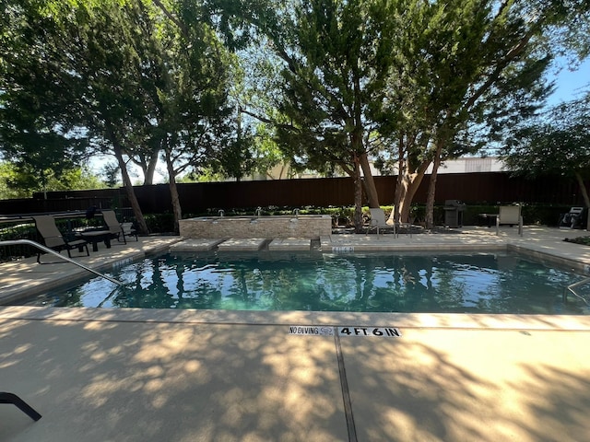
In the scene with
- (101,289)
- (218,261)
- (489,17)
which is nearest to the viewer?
(101,289)

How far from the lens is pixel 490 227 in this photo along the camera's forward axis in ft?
36.7

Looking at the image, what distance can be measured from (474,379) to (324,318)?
1531mm

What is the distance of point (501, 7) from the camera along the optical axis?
29.0 ft

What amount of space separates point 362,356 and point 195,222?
9285mm

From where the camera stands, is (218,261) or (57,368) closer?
(57,368)

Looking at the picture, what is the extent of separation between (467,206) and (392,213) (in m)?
3.19

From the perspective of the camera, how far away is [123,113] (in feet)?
30.7

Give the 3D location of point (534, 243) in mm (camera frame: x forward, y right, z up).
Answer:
(7668, 6553, -619)

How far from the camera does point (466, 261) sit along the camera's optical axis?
273 inches

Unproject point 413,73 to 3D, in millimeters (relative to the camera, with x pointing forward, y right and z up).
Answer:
(8828, 3736, 4666)

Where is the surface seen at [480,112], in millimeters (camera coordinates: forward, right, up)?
(9094, 6034, 3519)

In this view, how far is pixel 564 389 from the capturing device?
203cm

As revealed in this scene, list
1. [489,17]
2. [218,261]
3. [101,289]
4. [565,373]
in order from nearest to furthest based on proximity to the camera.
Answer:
[565,373] < [101,289] < [218,261] < [489,17]

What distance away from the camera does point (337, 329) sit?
300 centimetres

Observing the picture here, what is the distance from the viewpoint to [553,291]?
4.84 m

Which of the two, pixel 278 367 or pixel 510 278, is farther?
pixel 510 278

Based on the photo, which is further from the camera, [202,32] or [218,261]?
[202,32]

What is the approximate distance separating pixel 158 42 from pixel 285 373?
11787 mm

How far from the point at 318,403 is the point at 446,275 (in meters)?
5.02

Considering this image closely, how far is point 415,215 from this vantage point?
12.3 meters

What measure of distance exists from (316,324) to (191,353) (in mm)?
1310

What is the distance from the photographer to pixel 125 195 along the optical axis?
46.0ft
